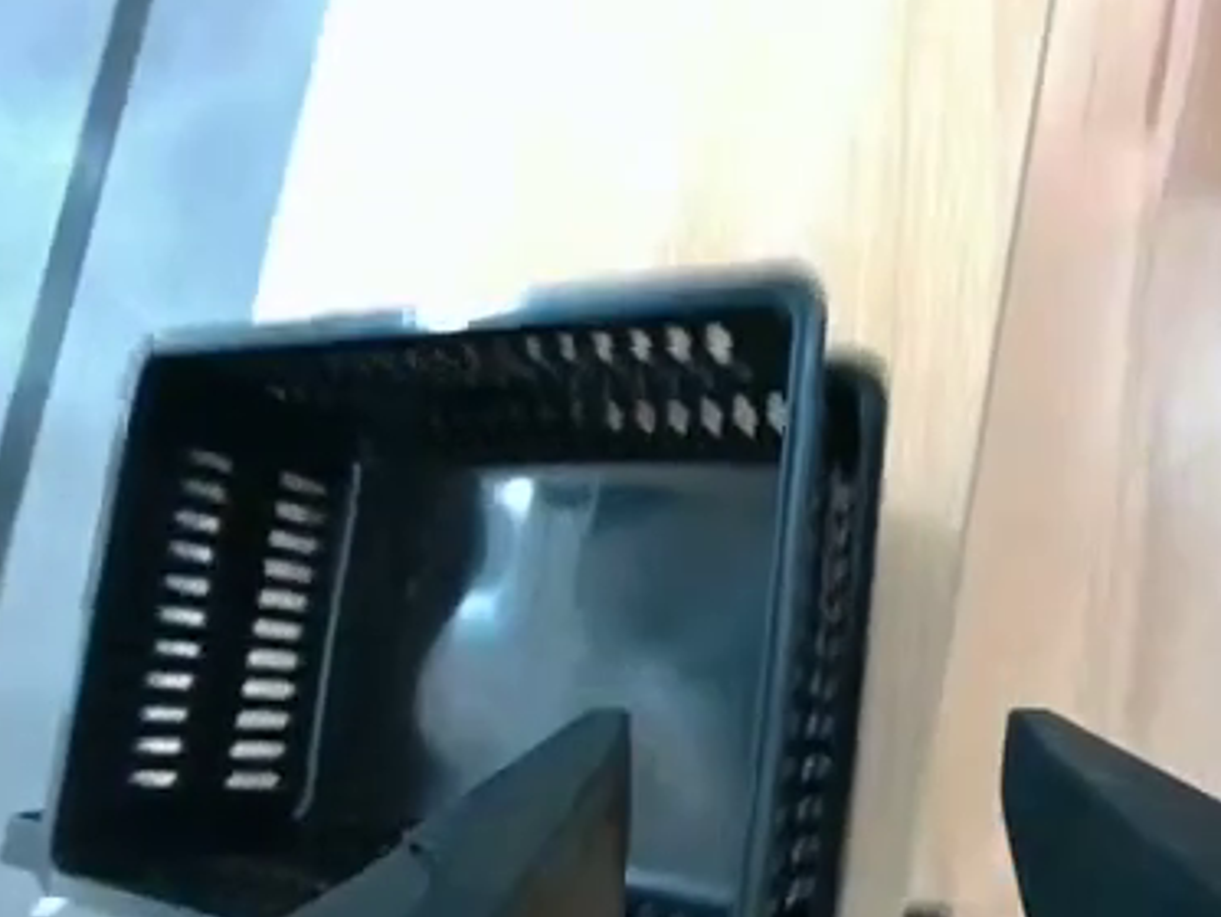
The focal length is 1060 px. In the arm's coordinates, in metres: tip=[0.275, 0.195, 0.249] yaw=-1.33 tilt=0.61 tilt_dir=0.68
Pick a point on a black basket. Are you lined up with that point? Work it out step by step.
Black basket: pixel (469, 604)
Going straight down, the gripper lands at: (994, 785)
Gap right in the image ~ -0.121 m
Gap up in the image ~ 0.045 m
Image right, in the arm's axes = (cos(yaw), sin(yaw)) = (cos(-1.33), sin(-1.33)) = (0.238, -0.971)
Image up, in the arm's axes = (-sin(yaw), cos(yaw)) = (0.971, 0.238)
Move = gap right * image right + gap up * image up = -0.121 * (0.238, -0.971) + 0.045 * (0.971, 0.238) = (0.015, 0.128) m
New position = tip + move = (0.275, 0.195) + (0.015, 0.128) = (0.290, 0.323) m
Distance to move = sqrt(0.015**2 + 0.128**2) = 0.129 m
Lined up (within 0.02 m)? 0.129 >= 0.02, so no
